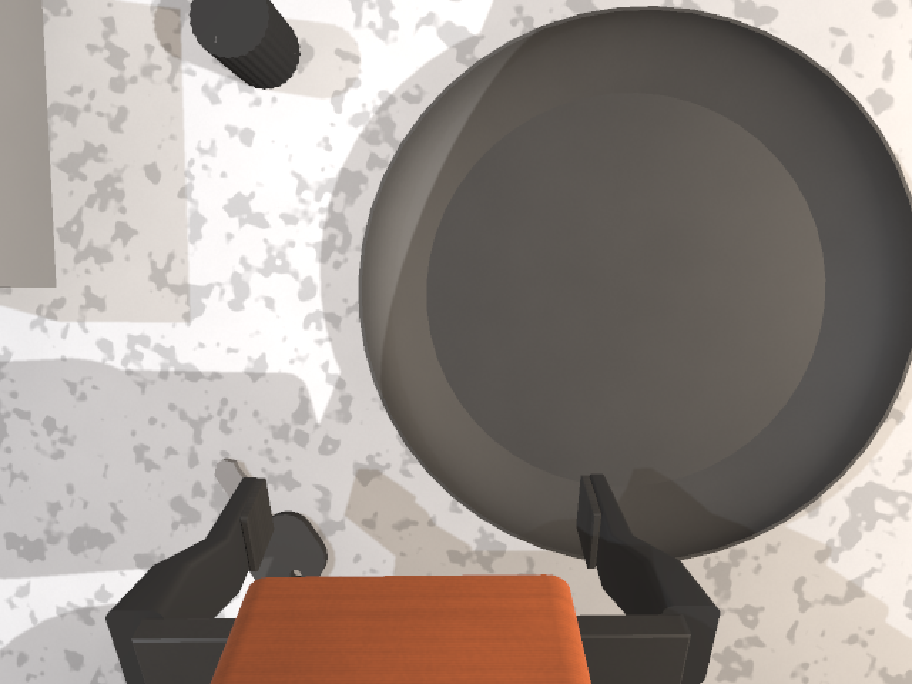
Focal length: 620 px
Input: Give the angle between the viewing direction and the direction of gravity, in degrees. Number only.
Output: 6
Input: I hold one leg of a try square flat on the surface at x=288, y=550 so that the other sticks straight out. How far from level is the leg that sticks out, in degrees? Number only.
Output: 90
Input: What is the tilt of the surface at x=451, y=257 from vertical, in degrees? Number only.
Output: 90
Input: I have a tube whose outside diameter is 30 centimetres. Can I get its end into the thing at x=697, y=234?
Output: No
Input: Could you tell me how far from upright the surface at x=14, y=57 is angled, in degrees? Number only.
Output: 0
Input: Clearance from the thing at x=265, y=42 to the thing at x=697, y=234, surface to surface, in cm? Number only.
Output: 5
